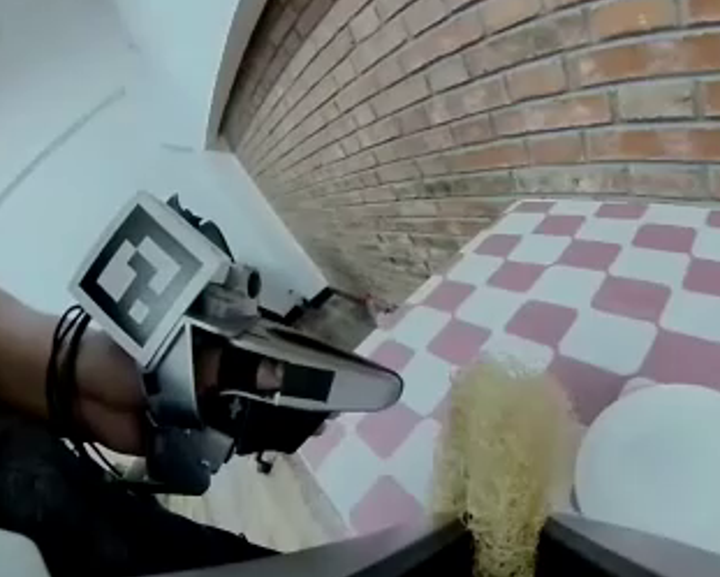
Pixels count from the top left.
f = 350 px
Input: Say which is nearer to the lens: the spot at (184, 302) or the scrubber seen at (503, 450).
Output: the scrubber seen at (503, 450)
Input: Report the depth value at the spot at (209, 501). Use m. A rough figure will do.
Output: around 1.90 m
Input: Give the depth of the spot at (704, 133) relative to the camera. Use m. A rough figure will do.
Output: around 0.28 m
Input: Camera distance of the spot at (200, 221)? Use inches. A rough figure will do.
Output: around 68 in
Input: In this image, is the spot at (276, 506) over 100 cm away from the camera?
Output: yep
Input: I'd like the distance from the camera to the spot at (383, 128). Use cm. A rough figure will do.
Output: around 92 cm
